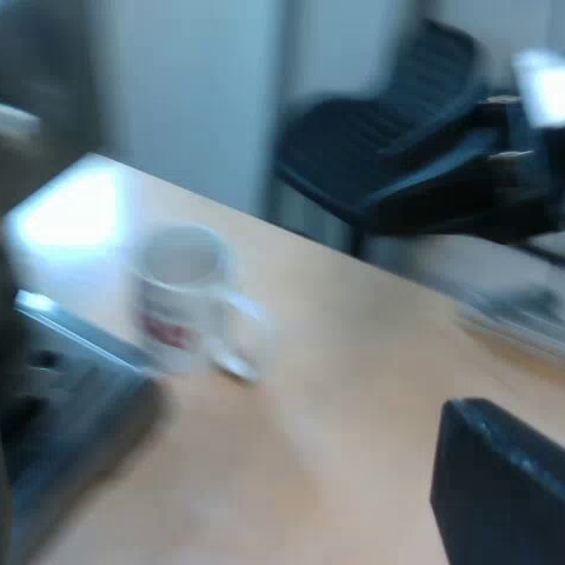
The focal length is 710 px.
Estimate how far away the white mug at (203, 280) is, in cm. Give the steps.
Physical size ≈ 11.4 cm
Opposite edges: (203, 226), (203, 365)
Apparent size = 365 - 226 = 139 px
Depth = focal length × physical size / apparent size = 710 × 11.4 / 139 = 58.2 cm
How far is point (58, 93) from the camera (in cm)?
33.1
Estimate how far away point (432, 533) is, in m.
0.49
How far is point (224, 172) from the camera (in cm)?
156.7
